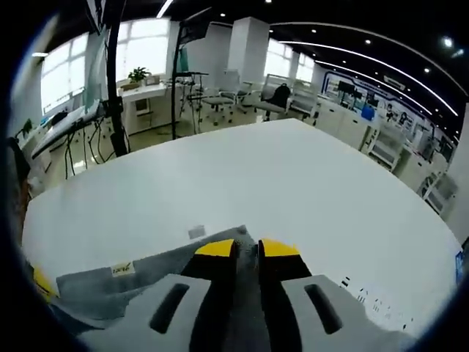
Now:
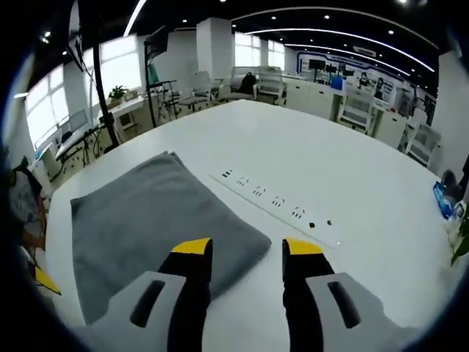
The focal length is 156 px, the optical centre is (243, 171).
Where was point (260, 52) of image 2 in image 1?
[290, 64]
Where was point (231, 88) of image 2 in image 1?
[261, 96]
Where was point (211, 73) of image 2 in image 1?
[241, 75]
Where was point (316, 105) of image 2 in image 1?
[347, 133]
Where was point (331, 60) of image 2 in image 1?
[358, 85]
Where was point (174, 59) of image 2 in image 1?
[204, 53]
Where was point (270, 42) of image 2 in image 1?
[301, 55]
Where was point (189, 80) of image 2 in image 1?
[216, 77]
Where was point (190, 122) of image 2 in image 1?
[242, 143]
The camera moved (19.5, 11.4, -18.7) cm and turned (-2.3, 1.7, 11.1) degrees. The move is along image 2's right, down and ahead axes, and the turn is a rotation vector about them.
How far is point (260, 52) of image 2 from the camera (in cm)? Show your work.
In image 1: (290, 64)
Lens distortion: too large to triangulate
Depth ≈ 476.9 cm
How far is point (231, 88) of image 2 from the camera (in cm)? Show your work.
In image 1: (261, 96)
Lens distortion: too large to triangulate
Depth ≈ 254.1 cm
